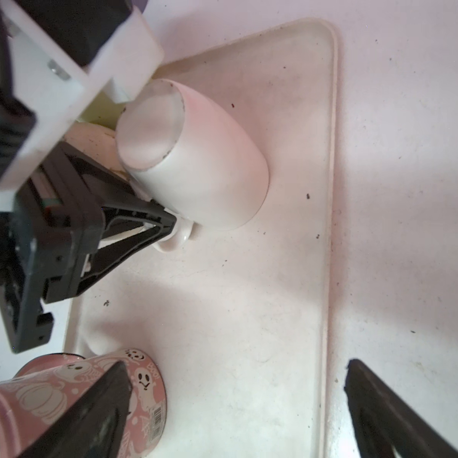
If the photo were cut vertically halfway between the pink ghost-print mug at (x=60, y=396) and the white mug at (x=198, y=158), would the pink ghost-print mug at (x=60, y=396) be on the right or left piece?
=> left
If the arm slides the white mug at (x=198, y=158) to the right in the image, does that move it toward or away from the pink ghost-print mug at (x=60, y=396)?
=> away from
